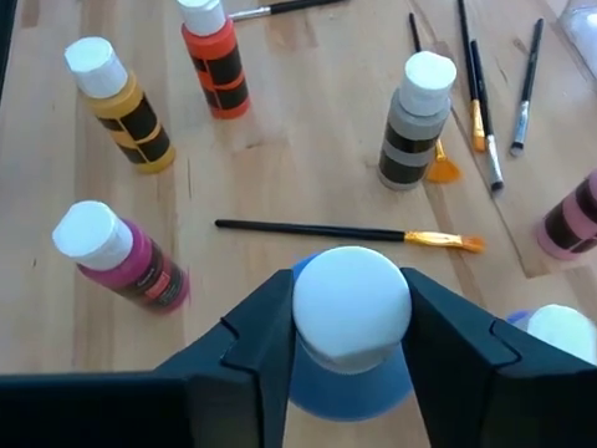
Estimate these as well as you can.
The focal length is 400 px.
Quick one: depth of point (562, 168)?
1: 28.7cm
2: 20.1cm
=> 1: 28.7cm
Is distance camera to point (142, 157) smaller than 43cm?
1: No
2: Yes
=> 2: Yes
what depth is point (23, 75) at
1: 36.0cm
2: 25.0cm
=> 1: 36.0cm
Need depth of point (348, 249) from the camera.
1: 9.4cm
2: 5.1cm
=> 1: 9.4cm
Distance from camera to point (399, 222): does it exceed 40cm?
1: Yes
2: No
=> 2: No
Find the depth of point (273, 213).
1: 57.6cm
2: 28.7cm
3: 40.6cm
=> 2: 28.7cm
